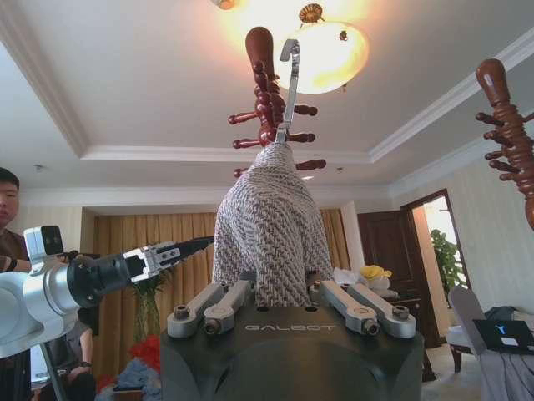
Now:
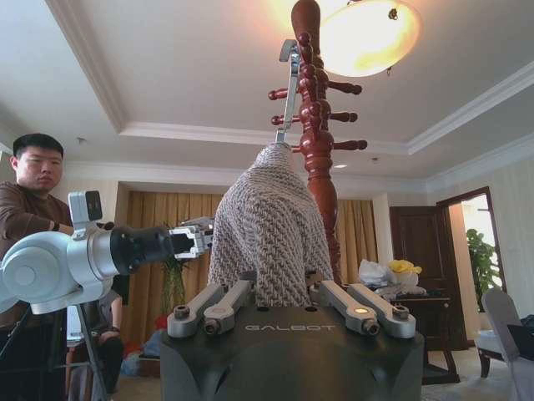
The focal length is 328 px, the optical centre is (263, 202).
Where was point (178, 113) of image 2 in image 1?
[142, 134]
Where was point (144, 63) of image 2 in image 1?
[103, 87]
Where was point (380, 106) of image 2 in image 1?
[340, 119]
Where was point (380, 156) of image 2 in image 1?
[345, 166]
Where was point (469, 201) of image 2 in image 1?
[430, 203]
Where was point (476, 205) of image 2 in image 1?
[437, 206]
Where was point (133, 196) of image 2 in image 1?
[99, 221]
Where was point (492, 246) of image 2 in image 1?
[455, 244]
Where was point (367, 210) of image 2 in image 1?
[336, 219]
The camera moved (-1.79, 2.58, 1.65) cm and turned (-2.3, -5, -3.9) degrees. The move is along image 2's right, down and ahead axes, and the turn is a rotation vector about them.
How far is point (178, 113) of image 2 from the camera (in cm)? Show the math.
In image 1: (142, 134)
Lens distortion: small
Without the rotation = (142, 134) rotated by (2.3, 5, 3.9) degrees = (178, 115)
Disparity in y = 115 - 113 = 2 px, too small to triangulate
Depth by eye: about 329.4 cm
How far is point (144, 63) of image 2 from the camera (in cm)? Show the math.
In image 1: (103, 87)
Lens distortion: small
Without the rotation = (103, 87) rotated by (2.3, 5, 3.9) degrees = (143, 67)
Disparity in y = 67 - 63 = 4 px, too small to triangulate
Depth by eye: about 252.0 cm
